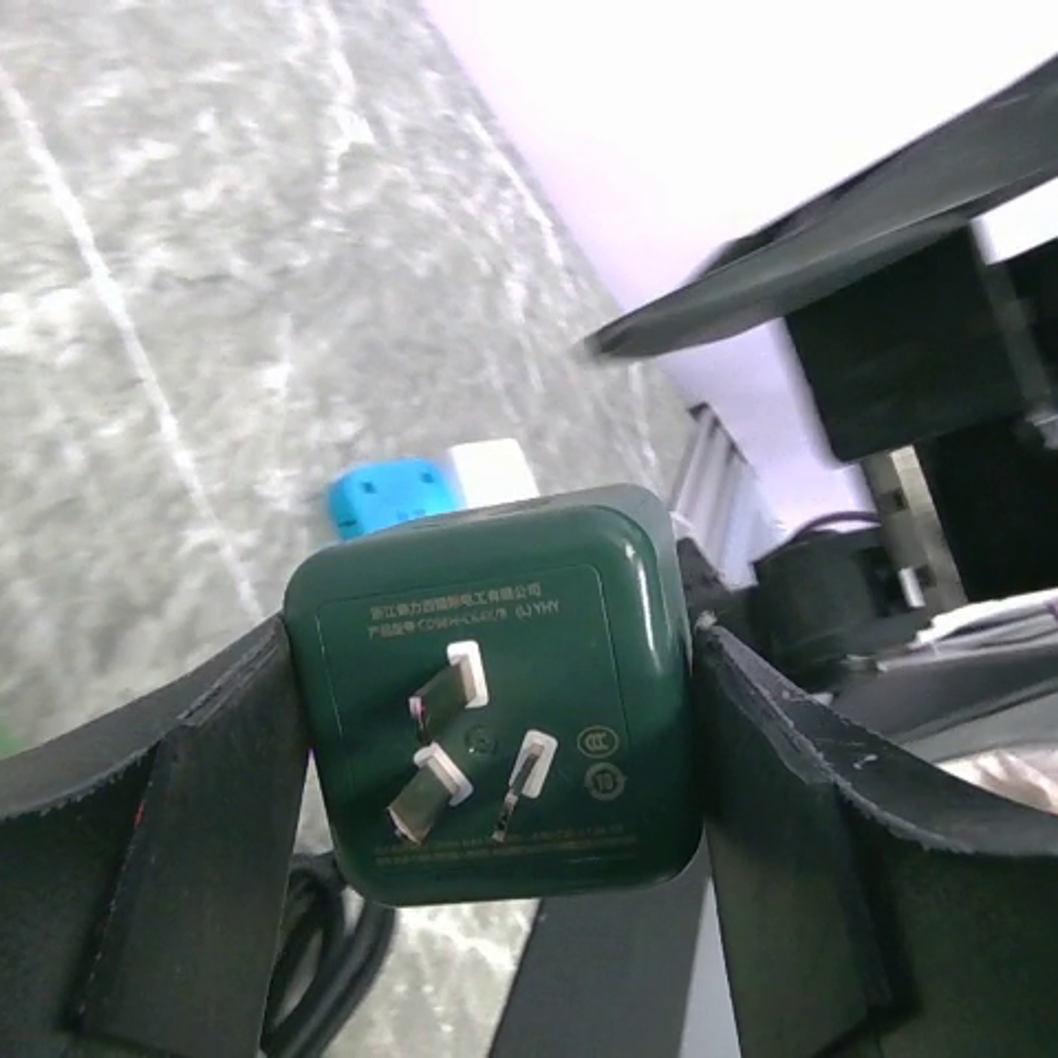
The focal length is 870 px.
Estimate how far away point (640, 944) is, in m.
0.429
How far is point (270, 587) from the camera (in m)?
0.335
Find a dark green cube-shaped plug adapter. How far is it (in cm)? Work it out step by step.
Position in the image: (492, 660)
Endpoints: (314, 739), (686, 675)
Apparent span = sqrt((686 - 314)**2 + (739 - 675)**2) = 377 px
True span ~ 5.5 cm
Distance from the camera = focal length * true span / apparent span = 870 * 5.5 / 377 = 12.7 cm
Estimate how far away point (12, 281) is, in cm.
29.5
